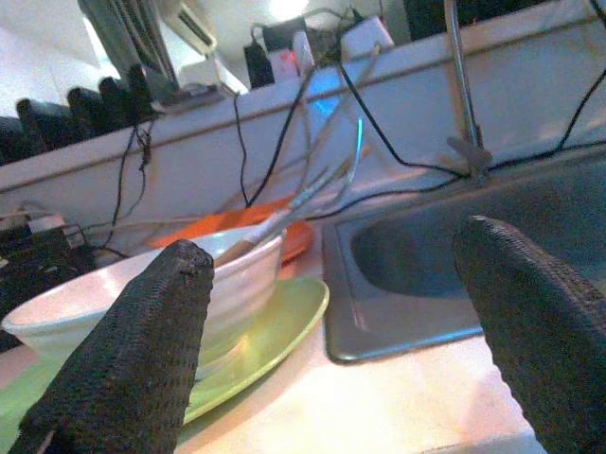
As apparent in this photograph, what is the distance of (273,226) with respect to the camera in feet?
0.860

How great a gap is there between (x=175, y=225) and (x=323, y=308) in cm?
48.8

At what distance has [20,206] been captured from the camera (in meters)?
0.695

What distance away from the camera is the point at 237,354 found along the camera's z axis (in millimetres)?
233

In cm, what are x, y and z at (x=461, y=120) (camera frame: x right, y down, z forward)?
(25.2, -17.1, 61.1)

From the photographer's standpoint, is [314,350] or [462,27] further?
[462,27]

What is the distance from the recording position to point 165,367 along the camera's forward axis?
7.1 centimetres

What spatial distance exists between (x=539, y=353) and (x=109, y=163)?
71.1 centimetres

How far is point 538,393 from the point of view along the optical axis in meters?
0.070

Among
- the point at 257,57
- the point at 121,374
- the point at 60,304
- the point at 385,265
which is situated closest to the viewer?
the point at 121,374

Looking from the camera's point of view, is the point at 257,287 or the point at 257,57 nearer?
the point at 257,287

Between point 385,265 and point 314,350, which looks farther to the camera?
point 385,265

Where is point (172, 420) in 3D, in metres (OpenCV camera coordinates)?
(-0.025, 0.037, 0.074)

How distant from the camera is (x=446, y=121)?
614 mm

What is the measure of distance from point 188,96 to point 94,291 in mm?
391

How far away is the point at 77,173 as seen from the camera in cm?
66.9

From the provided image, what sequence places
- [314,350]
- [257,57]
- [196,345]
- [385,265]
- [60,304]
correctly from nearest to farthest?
1. [196,345]
2. [314,350]
3. [60,304]
4. [385,265]
5. [257,57]

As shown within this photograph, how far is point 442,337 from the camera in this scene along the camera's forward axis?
0.197m

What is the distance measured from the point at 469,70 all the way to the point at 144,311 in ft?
2.127

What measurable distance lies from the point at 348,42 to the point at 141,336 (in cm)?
60.8

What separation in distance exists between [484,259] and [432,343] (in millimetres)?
122

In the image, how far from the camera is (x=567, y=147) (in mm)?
599

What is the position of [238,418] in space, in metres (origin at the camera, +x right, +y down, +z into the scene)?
(-0.031, 0.091, 0.182)
